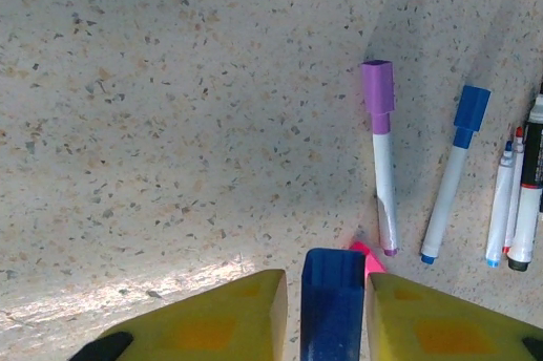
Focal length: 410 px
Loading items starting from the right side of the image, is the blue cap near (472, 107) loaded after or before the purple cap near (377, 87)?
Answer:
Before.
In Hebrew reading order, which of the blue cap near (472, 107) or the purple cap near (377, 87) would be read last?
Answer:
The purple cap.
